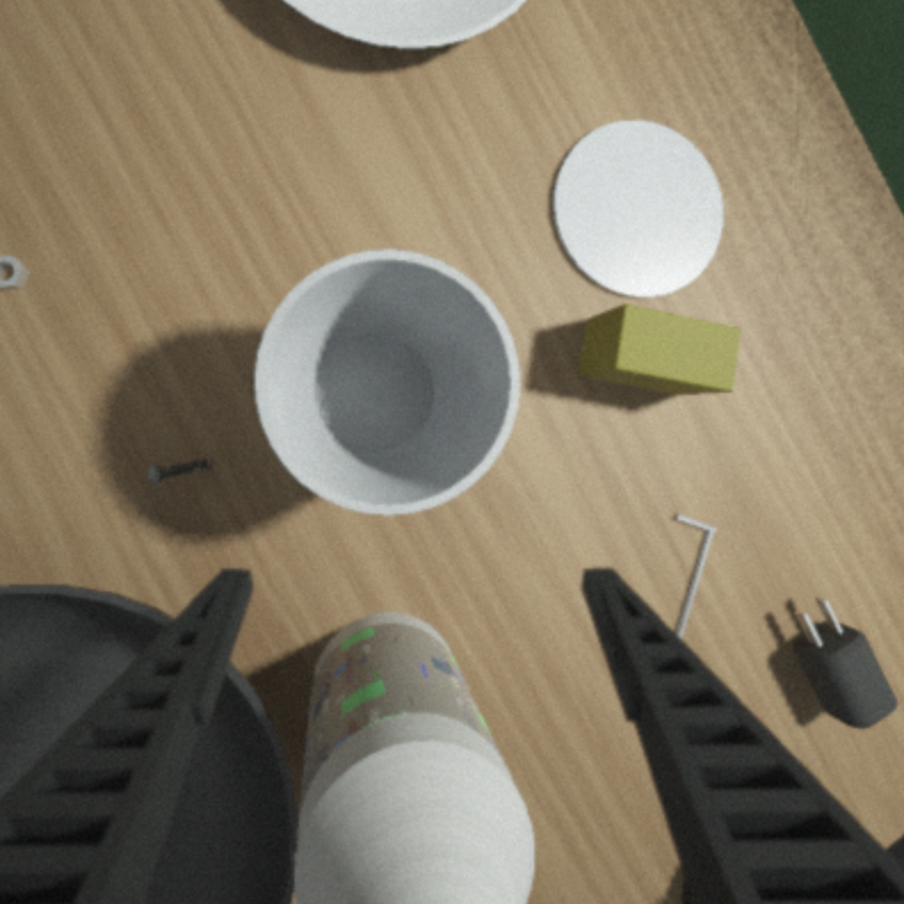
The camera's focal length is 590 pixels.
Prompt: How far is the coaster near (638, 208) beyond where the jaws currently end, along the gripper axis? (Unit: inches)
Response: 8.5in

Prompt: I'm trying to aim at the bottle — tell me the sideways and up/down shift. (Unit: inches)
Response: 0.1in left / 3.0in down

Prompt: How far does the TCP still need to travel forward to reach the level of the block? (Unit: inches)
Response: 5.8in

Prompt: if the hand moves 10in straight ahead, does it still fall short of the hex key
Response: no

